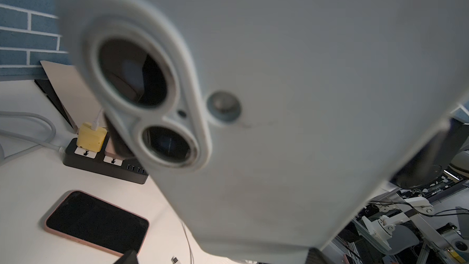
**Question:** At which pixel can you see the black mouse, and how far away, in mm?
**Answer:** This photo doesn't show any black mouse.

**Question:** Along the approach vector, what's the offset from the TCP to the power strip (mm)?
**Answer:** 249 millimeters

